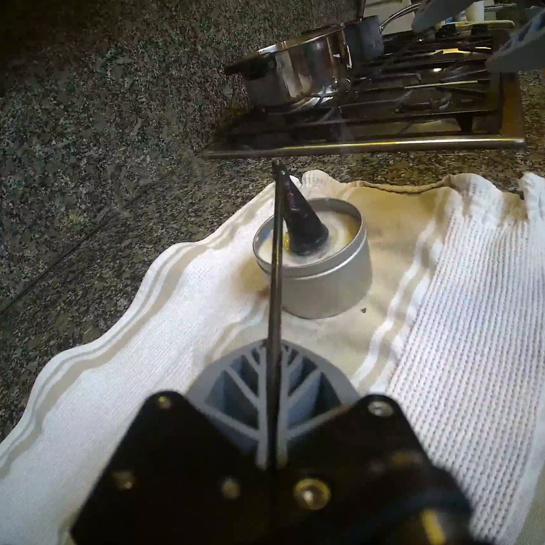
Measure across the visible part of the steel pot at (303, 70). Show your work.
Real size ≈ 18.3 cm
Edge pixels: (246, 91), (348, 53)
Size in pixels = √((348 − 246)² + (91 − 53)²) = 109 px
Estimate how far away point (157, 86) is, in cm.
53.6
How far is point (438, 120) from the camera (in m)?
0.37
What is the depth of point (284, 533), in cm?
4.5
